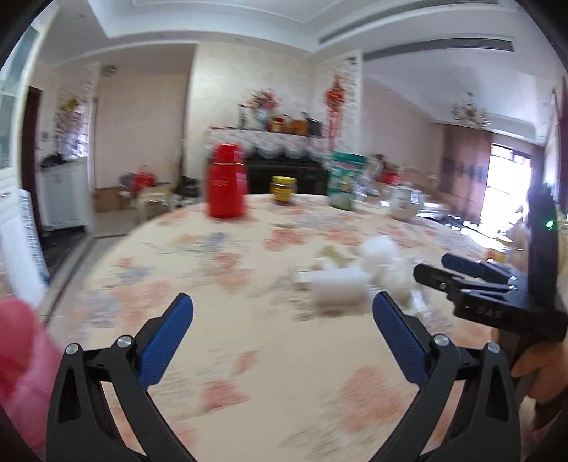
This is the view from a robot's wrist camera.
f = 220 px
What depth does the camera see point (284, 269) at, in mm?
420 mm
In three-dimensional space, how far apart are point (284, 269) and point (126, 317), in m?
0.295 m
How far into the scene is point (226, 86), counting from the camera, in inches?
89.6 in
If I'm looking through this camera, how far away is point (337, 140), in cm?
259.4 cm
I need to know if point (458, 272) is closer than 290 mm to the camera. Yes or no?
Yes
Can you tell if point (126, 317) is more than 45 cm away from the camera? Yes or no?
No
